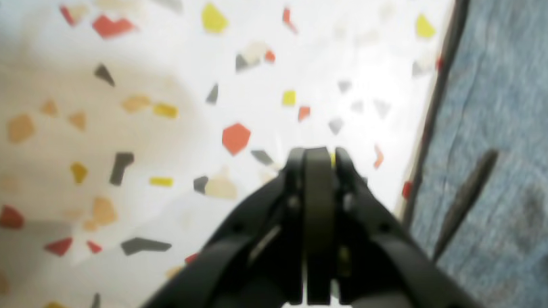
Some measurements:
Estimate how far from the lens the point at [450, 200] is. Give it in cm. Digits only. 17.4
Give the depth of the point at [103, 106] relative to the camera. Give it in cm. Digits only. 16.5
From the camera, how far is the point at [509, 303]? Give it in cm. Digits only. 17.3
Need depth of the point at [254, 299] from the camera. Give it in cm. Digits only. 8.6
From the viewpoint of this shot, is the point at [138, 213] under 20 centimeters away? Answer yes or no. yes
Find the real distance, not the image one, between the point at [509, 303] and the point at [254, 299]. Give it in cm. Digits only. 16.0
